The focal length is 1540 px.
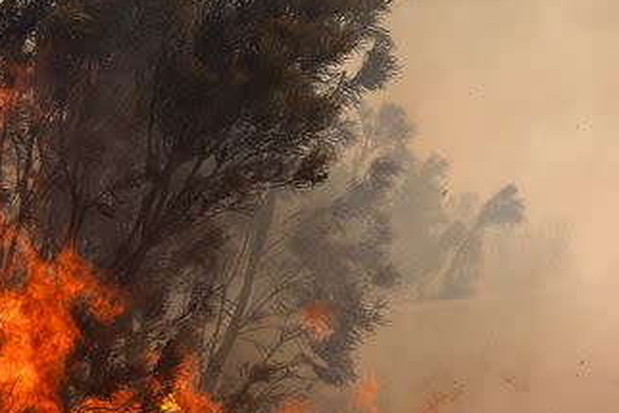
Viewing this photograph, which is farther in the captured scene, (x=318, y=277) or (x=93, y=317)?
(x=318, y=277)

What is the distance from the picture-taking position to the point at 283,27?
2289cm

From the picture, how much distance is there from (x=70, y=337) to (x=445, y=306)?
190 feet

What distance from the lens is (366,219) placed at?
118ft

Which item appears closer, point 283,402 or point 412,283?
point 283,402

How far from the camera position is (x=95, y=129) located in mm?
23169

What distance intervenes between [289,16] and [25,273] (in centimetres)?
539

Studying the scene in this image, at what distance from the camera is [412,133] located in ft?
168

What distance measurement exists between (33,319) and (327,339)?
1047 cm

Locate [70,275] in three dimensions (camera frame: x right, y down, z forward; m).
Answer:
(-3.30, 0.96, 21.61)

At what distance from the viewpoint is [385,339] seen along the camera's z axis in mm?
68058

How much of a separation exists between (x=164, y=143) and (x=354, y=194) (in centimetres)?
1049

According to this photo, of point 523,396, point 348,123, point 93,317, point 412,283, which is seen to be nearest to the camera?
point 93,317

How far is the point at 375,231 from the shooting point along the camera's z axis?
108 feet

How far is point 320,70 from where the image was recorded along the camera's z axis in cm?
2417

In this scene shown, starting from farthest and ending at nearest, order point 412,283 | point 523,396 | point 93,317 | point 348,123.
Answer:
point 412,283, point 523,396, point 348,123, point 93,317

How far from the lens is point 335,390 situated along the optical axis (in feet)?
129

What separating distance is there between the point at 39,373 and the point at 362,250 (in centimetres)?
1277

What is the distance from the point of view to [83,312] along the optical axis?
71.4ft

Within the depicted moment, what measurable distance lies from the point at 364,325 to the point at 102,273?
9.10 metres

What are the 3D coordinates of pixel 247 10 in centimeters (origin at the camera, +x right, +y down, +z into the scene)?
(-95, -301, 2371)

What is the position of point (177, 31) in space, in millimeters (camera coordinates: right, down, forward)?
(-1911, -2554, 22630)

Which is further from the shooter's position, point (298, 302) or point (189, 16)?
point (298, 302)
